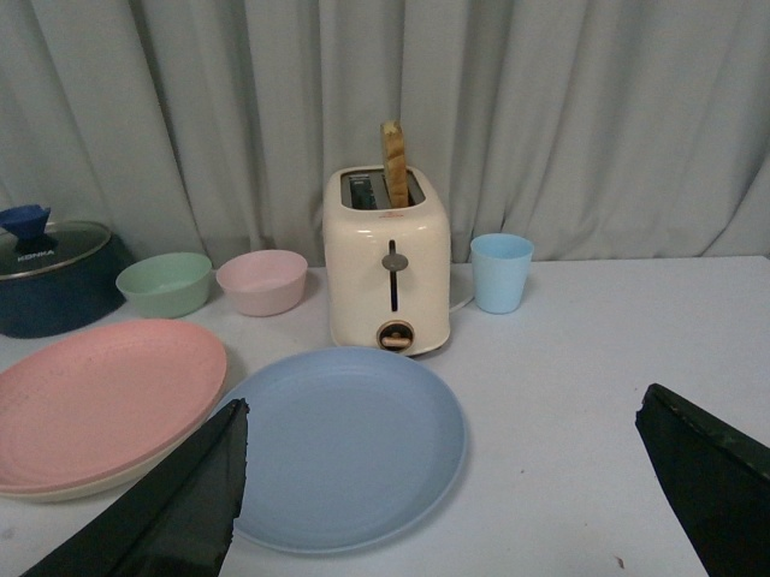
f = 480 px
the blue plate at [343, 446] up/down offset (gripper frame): down: 26 centimetres
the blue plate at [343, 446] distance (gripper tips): 35 centimetres
